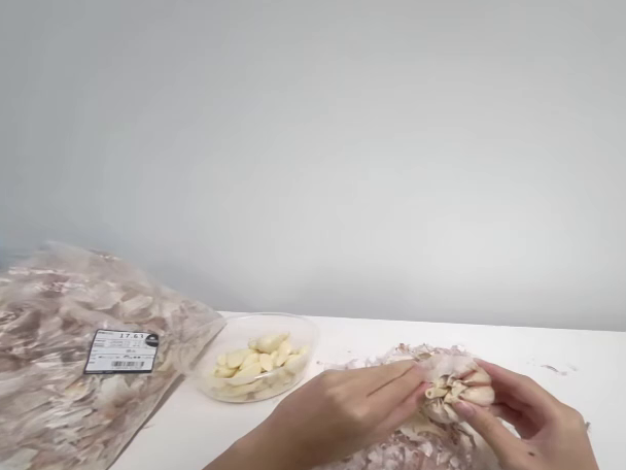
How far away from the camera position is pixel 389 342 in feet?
1.343

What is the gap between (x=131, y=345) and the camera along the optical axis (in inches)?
12.50

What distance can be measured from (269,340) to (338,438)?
19.0cm

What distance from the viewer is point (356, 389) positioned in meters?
0.179

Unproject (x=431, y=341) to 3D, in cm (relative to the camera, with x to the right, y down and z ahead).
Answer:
(16.1, 19.5, 40.6)

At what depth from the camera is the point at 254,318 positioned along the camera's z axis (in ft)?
1.669

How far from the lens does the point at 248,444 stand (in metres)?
0.194

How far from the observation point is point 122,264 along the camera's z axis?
0.418m

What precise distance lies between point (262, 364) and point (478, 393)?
8.41 inches

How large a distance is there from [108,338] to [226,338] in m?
0.165

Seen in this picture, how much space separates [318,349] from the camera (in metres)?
0.411

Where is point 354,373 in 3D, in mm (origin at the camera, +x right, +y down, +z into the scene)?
(26, 120, 198)

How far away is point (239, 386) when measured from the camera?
1.021 feet

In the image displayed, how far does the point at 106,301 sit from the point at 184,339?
86 millimetres

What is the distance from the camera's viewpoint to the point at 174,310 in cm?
38.0

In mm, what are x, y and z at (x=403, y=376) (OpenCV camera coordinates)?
(61, 131, 204)
